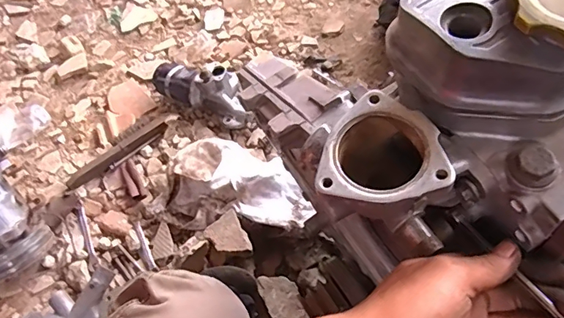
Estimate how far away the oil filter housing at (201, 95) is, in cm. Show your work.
Endpoints: (154, 71), (252, 117)
True size ≈ 23.4 cm
Size in pixels = √((252 - 154)² + (117 - 71)²) = 108 px
Focal length ≈ 470 px
Distance from the camera = focal length × true size / size in pixels = 470 × 23.4 / 108 = 101.8 cm
